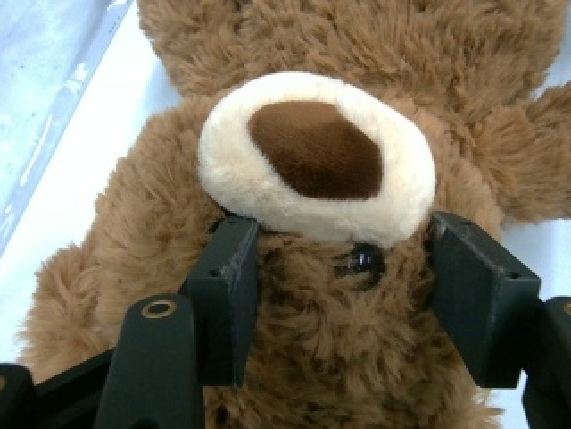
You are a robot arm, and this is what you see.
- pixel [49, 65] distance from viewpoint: 256 millimetres
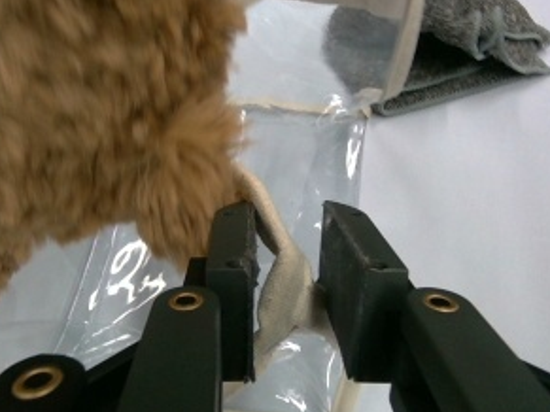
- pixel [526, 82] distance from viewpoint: 353 millimetres
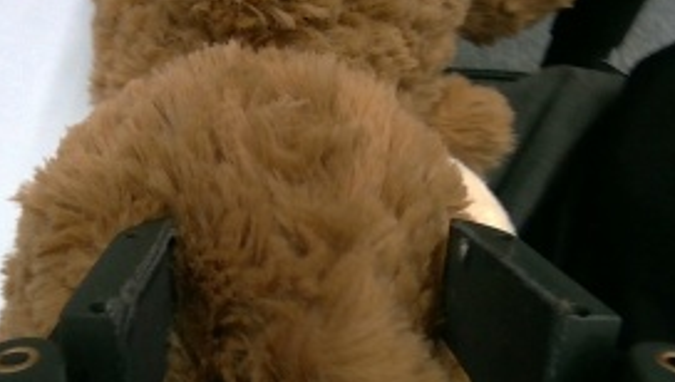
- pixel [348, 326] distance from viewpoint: 86 millimetres
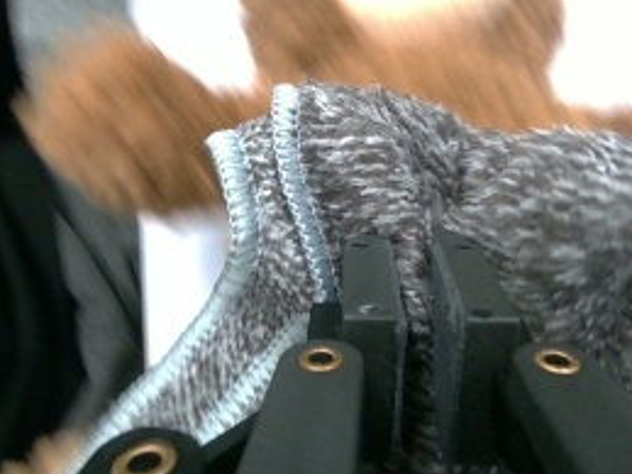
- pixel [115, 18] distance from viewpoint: 1370 millimetres
